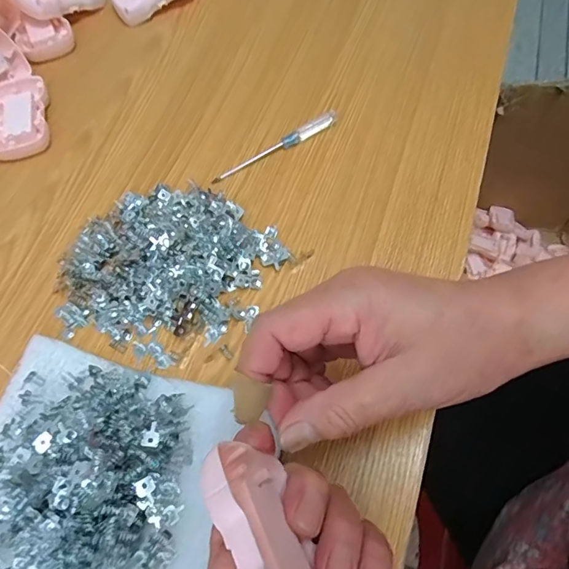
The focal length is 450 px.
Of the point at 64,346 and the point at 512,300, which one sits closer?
the point at 512,300

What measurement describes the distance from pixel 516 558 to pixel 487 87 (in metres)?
0.377

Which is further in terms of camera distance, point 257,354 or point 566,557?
point 566,557

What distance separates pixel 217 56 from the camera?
1.490ft

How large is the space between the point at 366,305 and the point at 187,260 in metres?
0.167

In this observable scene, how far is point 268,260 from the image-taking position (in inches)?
13.25

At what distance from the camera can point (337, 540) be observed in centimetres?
19.3

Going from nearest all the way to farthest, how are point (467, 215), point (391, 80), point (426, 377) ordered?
point (426, 377) < point (467, 215) < point (391, 80)

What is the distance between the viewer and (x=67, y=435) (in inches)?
10.02

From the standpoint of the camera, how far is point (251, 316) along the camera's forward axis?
319 millimetres

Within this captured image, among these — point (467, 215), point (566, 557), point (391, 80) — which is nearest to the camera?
point (566, 557)

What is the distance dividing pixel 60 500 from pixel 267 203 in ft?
0.797

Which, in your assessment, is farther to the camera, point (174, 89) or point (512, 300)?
point (174, 89)

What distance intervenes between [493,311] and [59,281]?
0.971 feet

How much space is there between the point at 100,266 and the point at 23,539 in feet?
0.586

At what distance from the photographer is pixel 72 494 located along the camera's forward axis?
24.1 cm

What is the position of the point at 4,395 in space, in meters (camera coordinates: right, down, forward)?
(-0.184, 0.073, 0.297)

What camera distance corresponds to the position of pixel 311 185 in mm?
372

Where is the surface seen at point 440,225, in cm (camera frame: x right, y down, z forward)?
(11.9, -4.5, 34.7)

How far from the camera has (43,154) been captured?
15.88 inches

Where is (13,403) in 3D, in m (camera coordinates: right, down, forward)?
(-0.175, 0.077, 0.292)

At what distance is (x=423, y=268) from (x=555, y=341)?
134mm

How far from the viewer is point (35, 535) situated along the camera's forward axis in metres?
0.242
